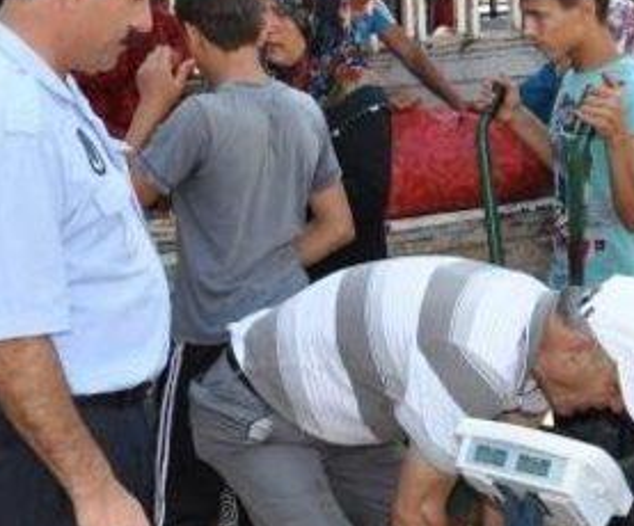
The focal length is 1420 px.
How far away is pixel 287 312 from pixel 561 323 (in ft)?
2.14

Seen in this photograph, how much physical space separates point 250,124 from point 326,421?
2.53 ft

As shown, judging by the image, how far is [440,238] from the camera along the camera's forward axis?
462cm

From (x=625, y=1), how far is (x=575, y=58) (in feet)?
6.27

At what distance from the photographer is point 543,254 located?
4.82 metres

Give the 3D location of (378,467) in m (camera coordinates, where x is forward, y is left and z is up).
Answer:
(3.29, -0.14, -0.48)

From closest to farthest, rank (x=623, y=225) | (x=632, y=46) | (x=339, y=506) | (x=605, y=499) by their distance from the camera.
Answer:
(x=605, y=499) → (x=339, y=506) → (x=623, y=225) → (x=632, y=46)

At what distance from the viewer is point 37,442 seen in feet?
7.61

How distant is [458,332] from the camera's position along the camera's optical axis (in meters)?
2.54

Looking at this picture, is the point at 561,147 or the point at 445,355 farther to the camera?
the point at 561,147

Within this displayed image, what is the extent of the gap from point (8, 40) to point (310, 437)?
110cm

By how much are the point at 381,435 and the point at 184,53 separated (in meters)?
2.04

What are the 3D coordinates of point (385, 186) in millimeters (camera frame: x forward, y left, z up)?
(3902, -188, 208)

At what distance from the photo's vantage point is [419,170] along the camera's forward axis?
4.63 m

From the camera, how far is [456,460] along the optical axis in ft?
8.00

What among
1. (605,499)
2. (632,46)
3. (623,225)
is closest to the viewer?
(605,499)

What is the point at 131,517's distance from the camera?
239cm

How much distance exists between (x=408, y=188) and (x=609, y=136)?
917 millimetres

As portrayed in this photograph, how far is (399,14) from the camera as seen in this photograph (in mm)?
7266

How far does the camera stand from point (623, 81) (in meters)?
3.91

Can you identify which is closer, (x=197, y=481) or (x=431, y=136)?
(x=197, y=481)

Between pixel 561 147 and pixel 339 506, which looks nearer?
pixel 339 506

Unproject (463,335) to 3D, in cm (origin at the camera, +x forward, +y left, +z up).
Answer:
(253, -26, -13)
